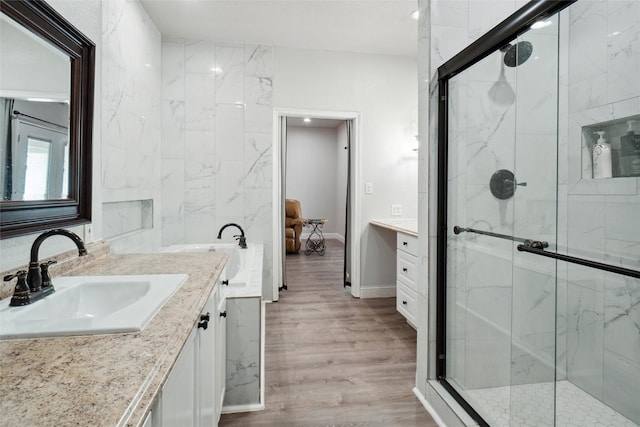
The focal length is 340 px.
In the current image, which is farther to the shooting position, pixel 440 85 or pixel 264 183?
pixel 264 183

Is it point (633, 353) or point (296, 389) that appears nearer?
point (633, 353)

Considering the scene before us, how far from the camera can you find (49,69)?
140 cm

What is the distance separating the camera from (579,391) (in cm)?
167

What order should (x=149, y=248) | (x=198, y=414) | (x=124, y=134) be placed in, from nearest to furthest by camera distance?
(x=198, y=414) → (x=124, y=134) → (x=149, y=248)

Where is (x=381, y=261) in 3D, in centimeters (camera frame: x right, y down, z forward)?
(69, 54, 384)

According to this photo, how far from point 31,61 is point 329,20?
2.34 meters

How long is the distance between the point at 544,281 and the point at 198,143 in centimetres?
310

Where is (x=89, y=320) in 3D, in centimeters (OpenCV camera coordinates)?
(-59, 27, 87)

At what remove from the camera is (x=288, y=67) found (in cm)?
355

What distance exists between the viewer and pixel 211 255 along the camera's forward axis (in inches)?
68.1

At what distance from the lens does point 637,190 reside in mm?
1491

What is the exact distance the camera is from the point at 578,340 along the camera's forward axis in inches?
66.4

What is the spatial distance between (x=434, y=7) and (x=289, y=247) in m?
4.81

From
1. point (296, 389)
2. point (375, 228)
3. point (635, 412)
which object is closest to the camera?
point (635, 412)

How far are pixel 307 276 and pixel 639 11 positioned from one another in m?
3.93

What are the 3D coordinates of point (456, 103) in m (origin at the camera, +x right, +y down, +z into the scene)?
(0.72, -0.58, 1.79)

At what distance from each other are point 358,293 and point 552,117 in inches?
107

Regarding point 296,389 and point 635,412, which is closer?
point 635,412

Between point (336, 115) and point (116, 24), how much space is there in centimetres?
210

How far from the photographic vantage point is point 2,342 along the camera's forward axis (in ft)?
2.49

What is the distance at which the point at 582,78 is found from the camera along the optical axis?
164 centimetres

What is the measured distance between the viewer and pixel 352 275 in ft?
12.6
